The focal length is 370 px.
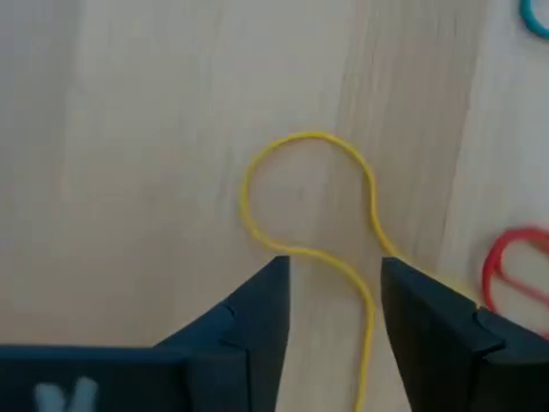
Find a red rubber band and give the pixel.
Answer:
[546,287]

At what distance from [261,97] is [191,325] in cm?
8.9

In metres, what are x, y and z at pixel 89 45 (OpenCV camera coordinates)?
(-0.064, -0.056, 0.132)

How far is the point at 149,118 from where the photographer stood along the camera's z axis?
0.13 m

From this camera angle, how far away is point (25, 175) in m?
0.13

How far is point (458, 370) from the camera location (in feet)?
0.20

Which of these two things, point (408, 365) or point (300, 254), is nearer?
point (408, 365)

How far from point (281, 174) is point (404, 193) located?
0.04 m

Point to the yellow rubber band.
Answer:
(316, 135)

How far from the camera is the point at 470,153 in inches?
5.17

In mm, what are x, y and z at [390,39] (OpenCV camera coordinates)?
(42, -59, 130)

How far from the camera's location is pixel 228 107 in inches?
5.19

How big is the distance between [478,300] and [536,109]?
0.07 m

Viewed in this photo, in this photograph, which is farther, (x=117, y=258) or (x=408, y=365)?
(x=117, y=258)

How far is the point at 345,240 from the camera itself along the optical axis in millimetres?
133

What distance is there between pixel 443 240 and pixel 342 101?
2.46 inches

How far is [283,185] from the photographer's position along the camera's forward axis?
132 mm

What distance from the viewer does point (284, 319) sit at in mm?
90
